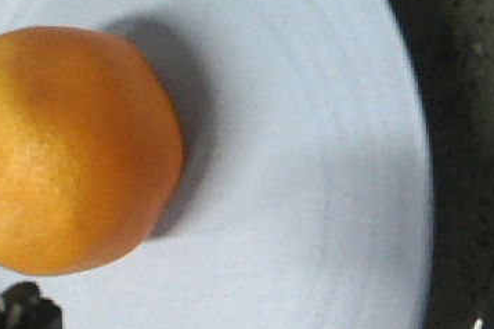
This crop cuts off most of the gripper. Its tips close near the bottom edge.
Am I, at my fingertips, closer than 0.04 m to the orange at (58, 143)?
No

